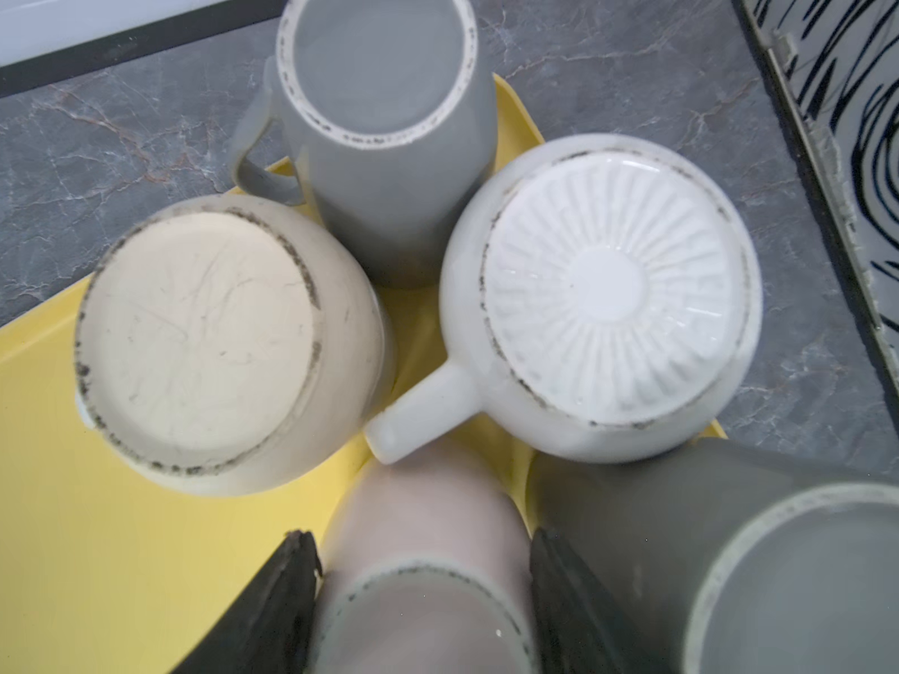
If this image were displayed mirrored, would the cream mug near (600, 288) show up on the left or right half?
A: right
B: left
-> B
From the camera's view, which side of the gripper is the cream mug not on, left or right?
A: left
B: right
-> A
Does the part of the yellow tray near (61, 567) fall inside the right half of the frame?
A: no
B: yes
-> A
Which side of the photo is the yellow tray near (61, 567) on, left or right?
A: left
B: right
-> A
